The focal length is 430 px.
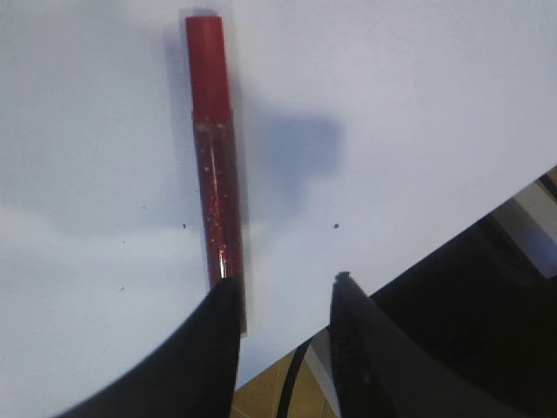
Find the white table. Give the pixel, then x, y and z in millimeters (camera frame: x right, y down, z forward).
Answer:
[418,104], at (50, -32, 156)

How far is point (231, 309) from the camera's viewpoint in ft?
0.33

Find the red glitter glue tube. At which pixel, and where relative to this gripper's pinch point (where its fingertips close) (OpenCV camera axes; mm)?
(216,161), offset (-24, -43, 25)

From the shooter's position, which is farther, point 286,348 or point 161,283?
point 286,348

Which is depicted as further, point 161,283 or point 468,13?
point 161,283

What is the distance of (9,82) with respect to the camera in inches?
5.49

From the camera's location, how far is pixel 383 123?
0.516 ft

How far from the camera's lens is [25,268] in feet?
0.55

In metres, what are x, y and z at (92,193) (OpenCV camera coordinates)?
(-0.068, 0.000, 0.158)

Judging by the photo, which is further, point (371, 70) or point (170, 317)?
point (170, 317)

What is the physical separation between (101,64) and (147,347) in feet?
0.39

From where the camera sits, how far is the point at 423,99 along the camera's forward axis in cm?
15.5

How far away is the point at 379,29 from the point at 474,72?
3.9 centimetres

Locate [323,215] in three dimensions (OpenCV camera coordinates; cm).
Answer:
(1.8, 0.8, 17.1)

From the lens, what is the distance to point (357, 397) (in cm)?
8.9

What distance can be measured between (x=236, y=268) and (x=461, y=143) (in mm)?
98

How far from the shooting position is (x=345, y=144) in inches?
6.27

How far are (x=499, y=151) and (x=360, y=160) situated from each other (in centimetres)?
5.5

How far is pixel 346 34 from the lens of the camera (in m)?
0.14
